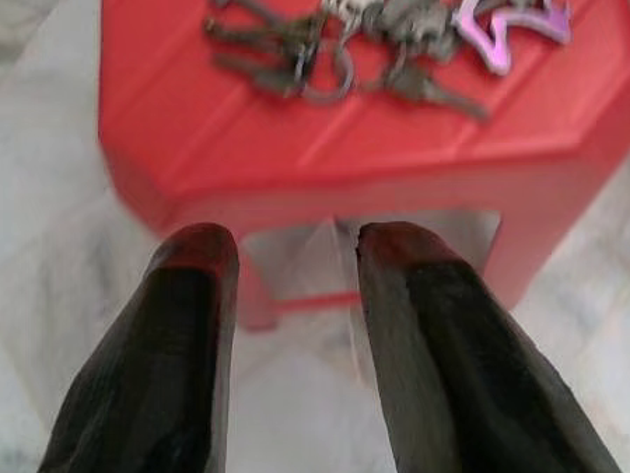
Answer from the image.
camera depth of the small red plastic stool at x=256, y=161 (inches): 10.9
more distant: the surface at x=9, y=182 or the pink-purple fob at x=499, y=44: surface at x=9, y=182
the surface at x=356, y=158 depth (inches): 10.6
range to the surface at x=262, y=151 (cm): 27.8
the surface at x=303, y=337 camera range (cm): 69.9
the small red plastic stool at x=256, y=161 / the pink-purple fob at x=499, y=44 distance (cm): 12.9
